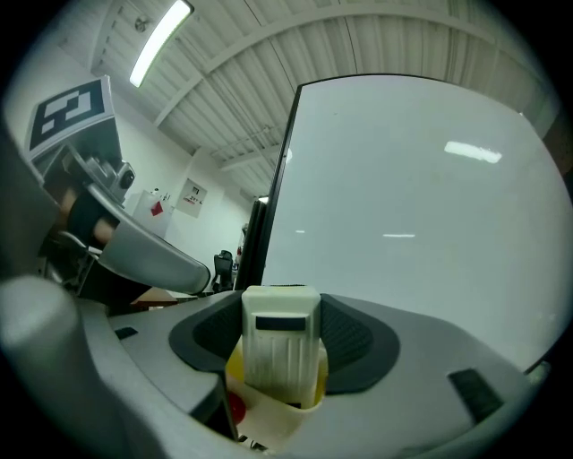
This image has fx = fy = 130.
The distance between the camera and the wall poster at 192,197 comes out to 82 inches.
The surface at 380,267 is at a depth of 6 inches.
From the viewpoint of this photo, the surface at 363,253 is 6 inches away.
